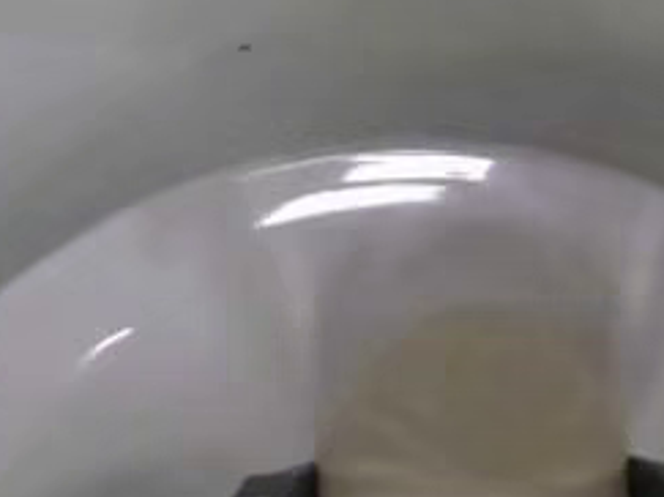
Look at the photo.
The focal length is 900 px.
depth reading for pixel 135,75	10.3 inches.
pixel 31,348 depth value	9.1 inches.
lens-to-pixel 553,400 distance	8.8 inches.
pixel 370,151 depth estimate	9.1 inches.
